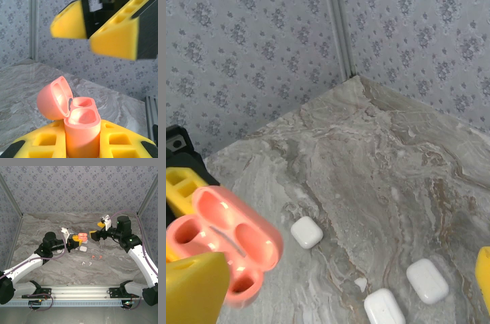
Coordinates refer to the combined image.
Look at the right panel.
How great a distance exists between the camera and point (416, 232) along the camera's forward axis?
1.432 ft

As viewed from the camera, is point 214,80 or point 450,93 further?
point 214,80

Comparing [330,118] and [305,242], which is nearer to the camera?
[305,242]

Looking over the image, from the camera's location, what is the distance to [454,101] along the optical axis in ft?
1.999

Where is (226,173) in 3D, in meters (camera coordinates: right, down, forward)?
(-0.244, 0.029, 0.661)

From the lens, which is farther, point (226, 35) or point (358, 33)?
point (358, 33)

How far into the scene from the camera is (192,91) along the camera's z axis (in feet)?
2.271

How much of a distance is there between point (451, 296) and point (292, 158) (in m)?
0.438

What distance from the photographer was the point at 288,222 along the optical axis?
0.516 metres

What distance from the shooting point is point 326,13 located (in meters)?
0.782

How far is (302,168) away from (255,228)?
0.477 meters

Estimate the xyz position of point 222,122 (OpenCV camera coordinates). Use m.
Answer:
(-0.297, -0.112, 0.774)

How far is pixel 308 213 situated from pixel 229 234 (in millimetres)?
380

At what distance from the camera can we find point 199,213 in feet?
0.496

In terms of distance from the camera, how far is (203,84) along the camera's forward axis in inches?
27.48

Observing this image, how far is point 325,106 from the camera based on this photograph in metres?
0.776

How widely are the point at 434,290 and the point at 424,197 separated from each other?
0.570 feet
